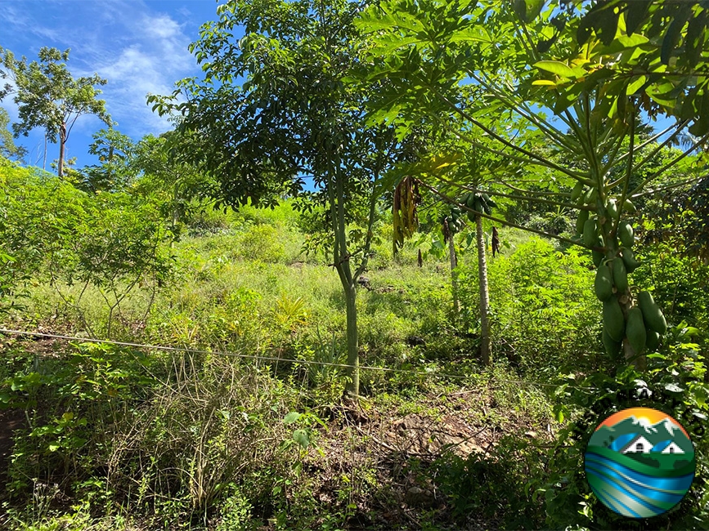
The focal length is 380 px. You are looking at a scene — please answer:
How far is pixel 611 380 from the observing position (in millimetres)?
1420

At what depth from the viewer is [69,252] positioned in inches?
154

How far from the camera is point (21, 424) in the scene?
3.19 meters

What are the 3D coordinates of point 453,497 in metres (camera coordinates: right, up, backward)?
(0.60, -1.41, -2.30)

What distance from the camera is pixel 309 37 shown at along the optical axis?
3503 mm

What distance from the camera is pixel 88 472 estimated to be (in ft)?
8.51

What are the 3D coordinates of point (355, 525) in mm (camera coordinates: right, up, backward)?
(6, -1641, -2393)

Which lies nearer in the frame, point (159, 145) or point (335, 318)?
point (335, 318)

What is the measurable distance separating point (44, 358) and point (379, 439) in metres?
3.73

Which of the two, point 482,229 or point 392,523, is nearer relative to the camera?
point 392,523

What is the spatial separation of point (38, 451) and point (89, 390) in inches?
18.2

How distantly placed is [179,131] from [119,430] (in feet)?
8.62

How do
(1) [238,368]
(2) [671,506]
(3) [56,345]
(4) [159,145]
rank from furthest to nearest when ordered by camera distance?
(4) [159,145], (3) [56,345], (1) [238,368], (2) [671,506]

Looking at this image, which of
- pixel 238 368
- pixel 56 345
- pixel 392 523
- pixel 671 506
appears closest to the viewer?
pixel 671 506

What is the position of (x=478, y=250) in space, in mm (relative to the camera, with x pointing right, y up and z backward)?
(1545, 188, -4713)

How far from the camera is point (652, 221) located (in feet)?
11.9

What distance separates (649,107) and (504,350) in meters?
3.56

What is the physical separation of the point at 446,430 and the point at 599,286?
2224mm

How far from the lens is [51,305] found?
5405 mm

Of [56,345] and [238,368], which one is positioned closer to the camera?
[238,368]

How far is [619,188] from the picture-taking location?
2.74m

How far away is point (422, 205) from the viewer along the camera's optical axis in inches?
143

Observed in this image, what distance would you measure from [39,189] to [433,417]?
4437 millimetres
